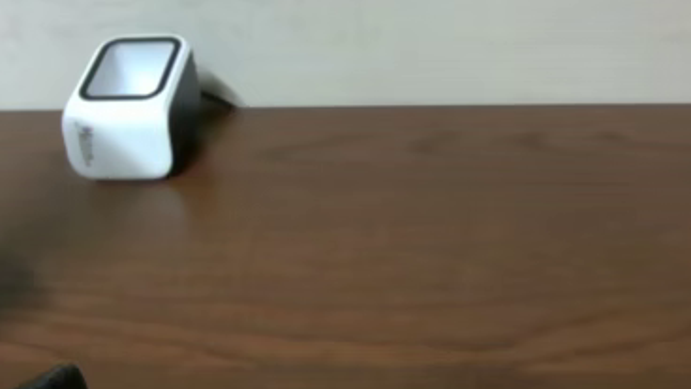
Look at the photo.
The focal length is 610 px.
**Question:** Before I pick it up, is the scanner seen at (132, 106) wider than 50 mm? Answer in JSON.
**Answer:** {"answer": true}

**Question:** Tell me the distance between the camera and the scanner seen at (132, 106). Answer in millimetres. No need to be exact. Answer in JSON.
**Answer:** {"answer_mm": 463}

